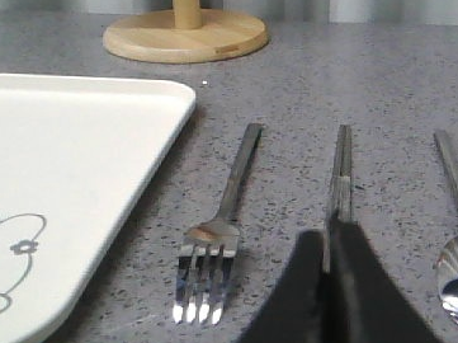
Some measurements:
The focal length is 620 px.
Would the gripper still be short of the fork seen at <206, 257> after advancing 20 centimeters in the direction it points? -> No.
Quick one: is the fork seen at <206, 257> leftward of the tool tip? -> Yes.
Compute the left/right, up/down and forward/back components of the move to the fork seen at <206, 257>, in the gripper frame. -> Left 5.1 centimeters, down 8.1 centimeters, forward 12.3 centimeters.
